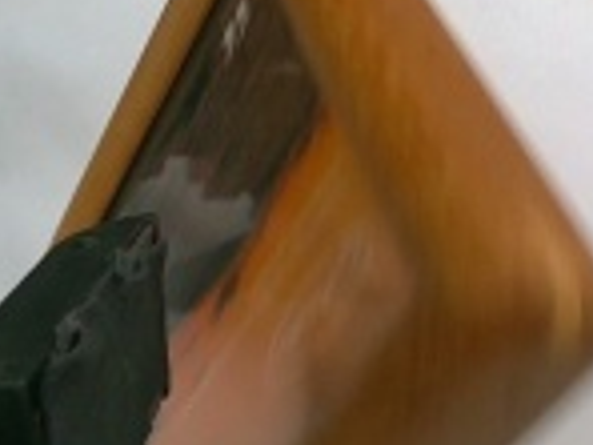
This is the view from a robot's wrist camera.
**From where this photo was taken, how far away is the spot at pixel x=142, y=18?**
About 40.2 cm

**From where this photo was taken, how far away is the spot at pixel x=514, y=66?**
About 39.4 cm

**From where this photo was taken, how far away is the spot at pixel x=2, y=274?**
About 29.5 cm

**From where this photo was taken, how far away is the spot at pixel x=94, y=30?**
About 39.3 cm

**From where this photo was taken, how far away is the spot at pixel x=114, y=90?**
About 36.5 cm

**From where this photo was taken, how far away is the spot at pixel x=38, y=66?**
About 37.3 cm

